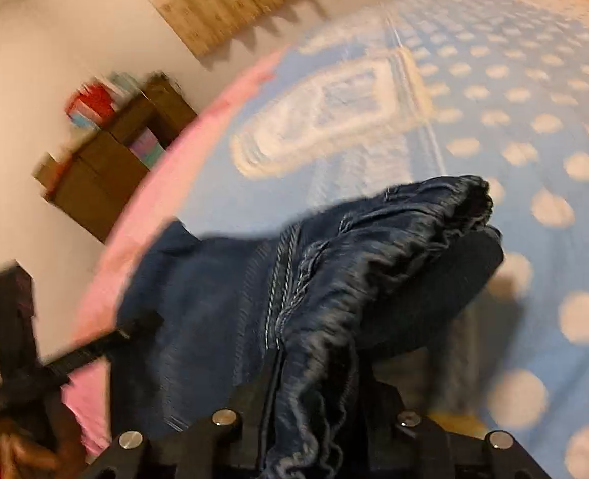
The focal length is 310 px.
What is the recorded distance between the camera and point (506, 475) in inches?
1.73

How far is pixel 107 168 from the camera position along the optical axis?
155.9 centimetres

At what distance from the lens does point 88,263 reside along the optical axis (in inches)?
70.55

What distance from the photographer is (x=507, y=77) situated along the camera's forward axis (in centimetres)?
31.5

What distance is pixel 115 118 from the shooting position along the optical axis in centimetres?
168.1

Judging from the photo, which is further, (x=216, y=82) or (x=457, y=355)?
(x=216, y=82)

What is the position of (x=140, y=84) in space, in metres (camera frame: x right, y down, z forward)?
(-1.177, -1.218, 1.956)

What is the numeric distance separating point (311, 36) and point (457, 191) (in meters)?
1.331

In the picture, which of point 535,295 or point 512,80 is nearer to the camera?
point 535,295

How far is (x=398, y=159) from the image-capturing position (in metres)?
0.327

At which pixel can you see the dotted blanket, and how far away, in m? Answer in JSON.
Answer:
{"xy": [561, 182], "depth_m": 0.187}

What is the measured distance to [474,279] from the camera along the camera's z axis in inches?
4.77

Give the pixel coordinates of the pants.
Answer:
(385, 243)

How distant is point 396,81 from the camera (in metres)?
0.458

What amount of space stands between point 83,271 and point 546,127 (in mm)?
2296

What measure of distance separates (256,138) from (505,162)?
17.91 inches

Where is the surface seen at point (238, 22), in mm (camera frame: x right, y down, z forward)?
(-412, -1542, 1764)

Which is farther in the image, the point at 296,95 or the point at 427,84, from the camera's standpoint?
the point at 296,95

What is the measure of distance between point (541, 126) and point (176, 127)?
2.372 metres
